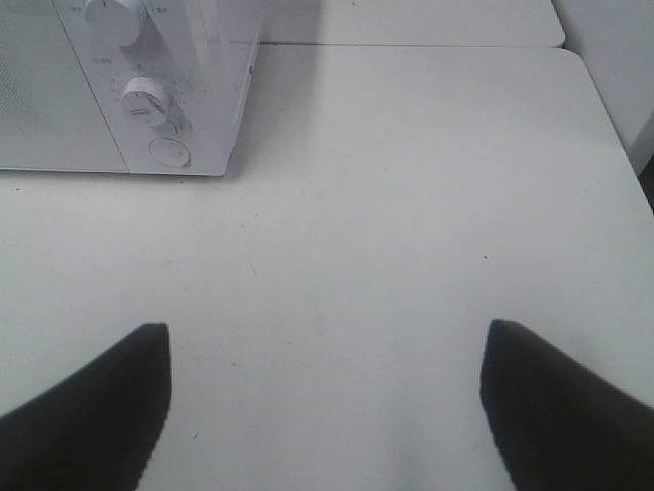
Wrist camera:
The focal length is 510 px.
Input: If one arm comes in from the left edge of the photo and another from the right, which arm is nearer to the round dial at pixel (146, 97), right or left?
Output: left
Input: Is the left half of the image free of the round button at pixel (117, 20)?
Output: no
